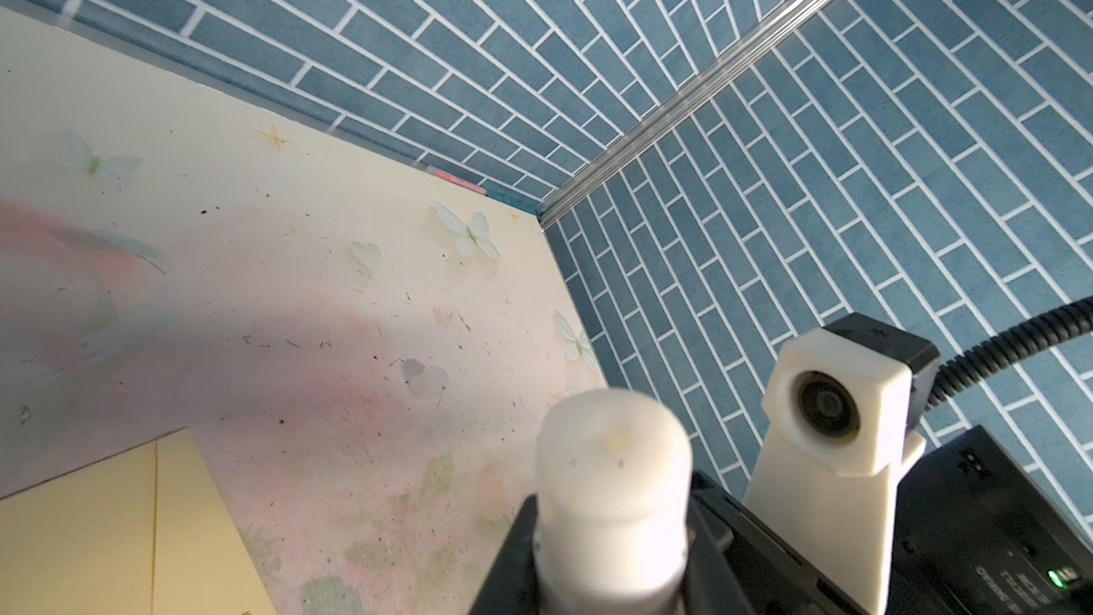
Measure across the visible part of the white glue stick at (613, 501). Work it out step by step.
Physical size ~ 2.2 cm
Edge pixels: (537, 499), (687, 504)
Size in the image = sqrt((687 - 537)**2 + (504 - 499)**2) = 150 px
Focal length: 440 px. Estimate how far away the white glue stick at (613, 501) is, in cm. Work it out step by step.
Depth = focal length * physical size / size in the image = 440 * 2.2 / 150 = 6.5 cm
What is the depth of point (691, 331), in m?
0.75
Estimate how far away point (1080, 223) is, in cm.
54.4
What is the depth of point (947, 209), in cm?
60.6
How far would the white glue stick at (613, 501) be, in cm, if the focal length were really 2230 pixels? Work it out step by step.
Depth = focal length * physical size / size in the image = 2230 * 2.2 / 150 = 32.7 cm
